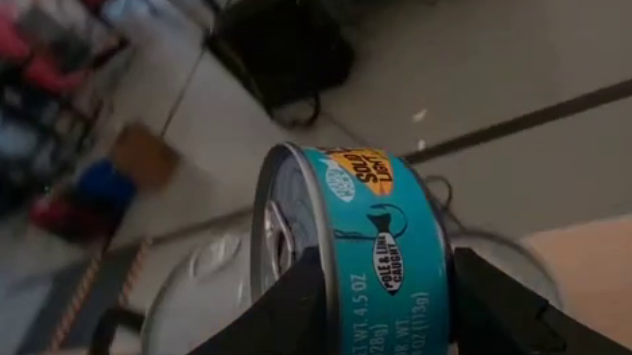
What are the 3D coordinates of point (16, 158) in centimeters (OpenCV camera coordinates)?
(-278.4, -18.0, 426.1)

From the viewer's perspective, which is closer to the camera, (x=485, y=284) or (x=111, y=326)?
(x=485, y=284)

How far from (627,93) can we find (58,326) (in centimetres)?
290.9

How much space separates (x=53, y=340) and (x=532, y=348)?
9.630 feet

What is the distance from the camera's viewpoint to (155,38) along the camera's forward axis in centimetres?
483.5

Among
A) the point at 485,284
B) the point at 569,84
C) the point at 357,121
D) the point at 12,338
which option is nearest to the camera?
the point at 485,284

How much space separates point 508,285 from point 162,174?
2.965m

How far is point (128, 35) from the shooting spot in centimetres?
448.4

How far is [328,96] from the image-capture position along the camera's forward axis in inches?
91.97

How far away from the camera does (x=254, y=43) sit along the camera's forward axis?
2.177m

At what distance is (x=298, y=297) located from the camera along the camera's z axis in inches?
2.96

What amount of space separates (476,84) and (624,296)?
171.3 centimetres

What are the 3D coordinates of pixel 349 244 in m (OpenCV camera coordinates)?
(0.007, 0.014, 0.089)

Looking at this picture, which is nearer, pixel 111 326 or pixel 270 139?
pixel 111 326

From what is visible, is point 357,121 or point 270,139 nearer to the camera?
point 357,121

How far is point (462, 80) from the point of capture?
1.798 metres

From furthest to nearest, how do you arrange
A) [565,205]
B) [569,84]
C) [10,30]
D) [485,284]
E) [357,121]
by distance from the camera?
[10,30], [357,121], [569,84], [565,205], [485,284]

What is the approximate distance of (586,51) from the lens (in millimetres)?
1510

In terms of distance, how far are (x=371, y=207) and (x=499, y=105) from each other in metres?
1.671

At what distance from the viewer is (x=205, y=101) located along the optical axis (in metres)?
3.255

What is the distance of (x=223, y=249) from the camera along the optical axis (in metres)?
0.234

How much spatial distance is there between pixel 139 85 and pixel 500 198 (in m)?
3.948

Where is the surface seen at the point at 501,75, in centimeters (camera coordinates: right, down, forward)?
(72.8, -39.8, 168.3)
